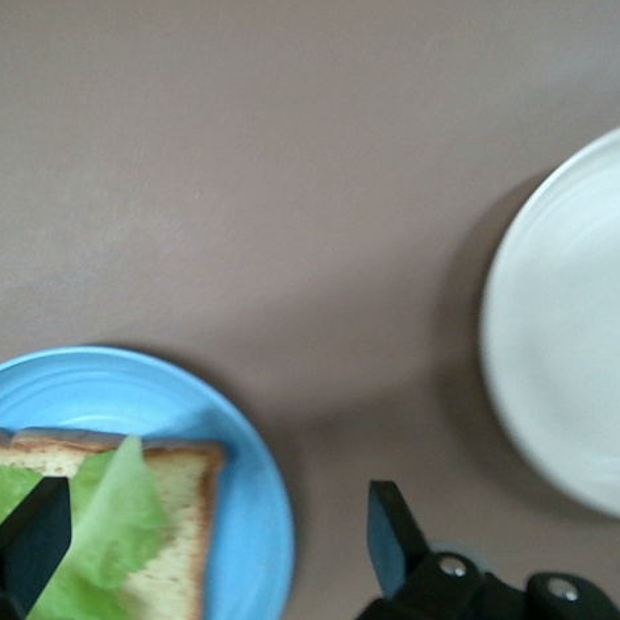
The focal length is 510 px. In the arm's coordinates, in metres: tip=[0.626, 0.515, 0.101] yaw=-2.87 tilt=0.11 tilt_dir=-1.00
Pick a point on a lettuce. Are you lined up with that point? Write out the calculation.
Lettuce: pixel (83, 520)
Spot straight below the gripper: (240, 426)
Gap right in the image ≈ -0.068 m
Gap up in the image ≈ -0.034 m
Image right, in the arm's axes = (cos(yaw), sin(yaw)) = (cos(-2.87), sin(-2.87)) = (-0.963, -0.268)
Image up, in the arm's axes = (-sin(yaw), cos(yaw)) = (0.268, -0.963)
Move = gap right × image right + gap up × image up = -0.068 × (-0.963, -0.268) + (-0.034) × (0.268, -0.963) = (0.056, 0.051) m
Target = tip + move = (0.626, 0.515) + (0.056, 0.051) = (0.682, 0.566) m
Length of the move = √(0.056² + 0.051²) = 0.076 m
Lined up (within 0.02 m)? 0.076 ≥ 0.02, so no
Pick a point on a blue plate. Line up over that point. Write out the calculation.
Blue plate: pixel (241, 477)
Spot straight below the gripper: (240, 426)
Gap right in the image ≈ 0.000 m
Gap up in the image ≈ -0.026 m
Image right, in the arm's axes = (cos(yaw), sin(yaw)) = (cos(-2.87), sin(-2.87)) = (-0.963, -0.268)
Image up, in the arm's axes = (-sin(yaw), cos(yaw)) = (0.268, -0.963)
Move = gap right × image right + gap up × image up = 0.000 × (-0.963, -0.268) + (-0.026) × (0.268, -0.963) = (-0.007, 0.025) m
Target = tip + move = (0.626, 0.515) + (-0.007, 0.025) = (0.619, 0.540) m
Length of the move = √((-0.007)² + 0.025²) = 0.026 m
Lined up already (within 0.02 m)? 0.026 ≥ 0.02, so no
